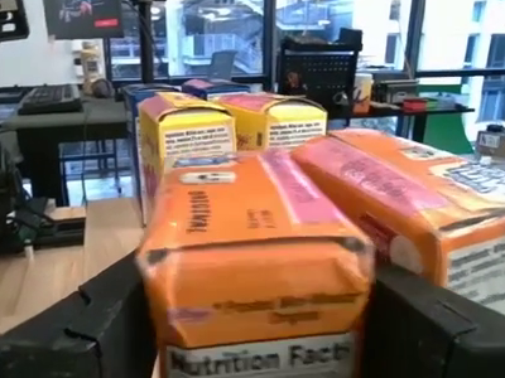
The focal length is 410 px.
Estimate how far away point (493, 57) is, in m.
4.086
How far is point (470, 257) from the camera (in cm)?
8.4
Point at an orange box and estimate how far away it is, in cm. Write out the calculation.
Position in the image: (256, 256)
Edge pixels: (145, 290), (371, 270)
Span in pixels = √((371 - 145)² + (290 - 270)²) = 227 px
True span ≈ 4.0 cm
Depth = focal length · true span / span in pixels = 410 · 4.0 / 227 = 7.2 cm
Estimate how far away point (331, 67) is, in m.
2.296
